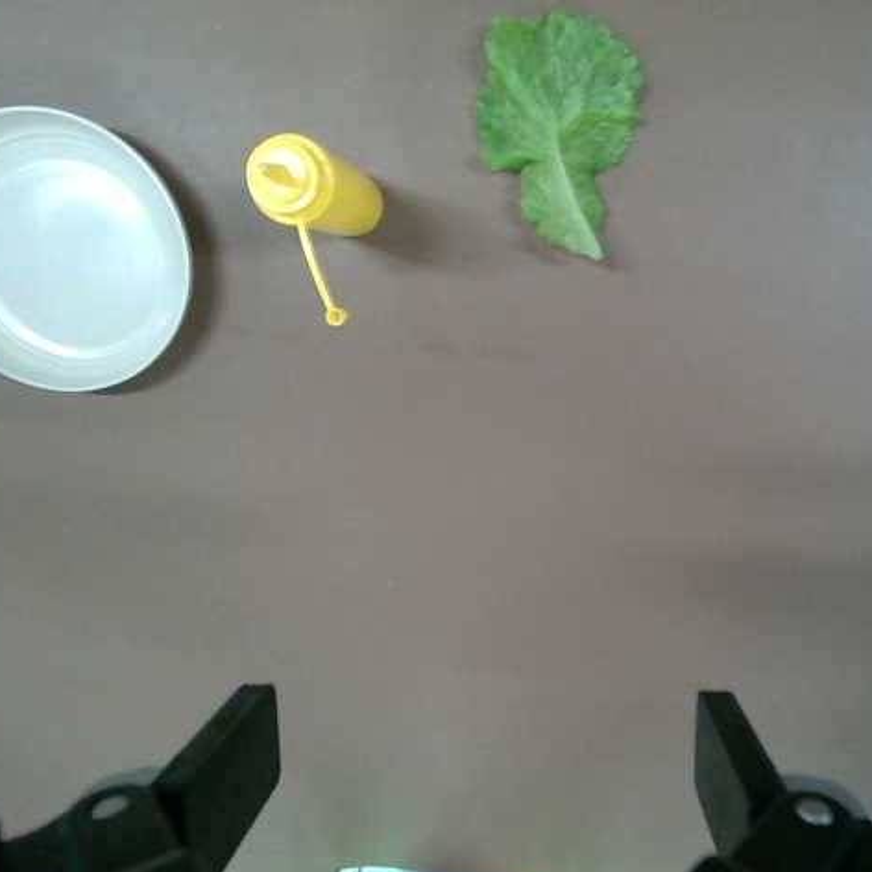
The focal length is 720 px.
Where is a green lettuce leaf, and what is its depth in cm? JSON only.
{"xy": [560, 113], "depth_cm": 49.3}
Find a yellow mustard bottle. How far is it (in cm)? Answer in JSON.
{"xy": [320, 187], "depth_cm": 38.8}
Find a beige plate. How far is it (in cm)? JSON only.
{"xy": [58, 246], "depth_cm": 52.9}
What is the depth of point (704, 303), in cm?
54.1
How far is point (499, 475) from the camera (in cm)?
57.4
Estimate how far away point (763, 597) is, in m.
0.597
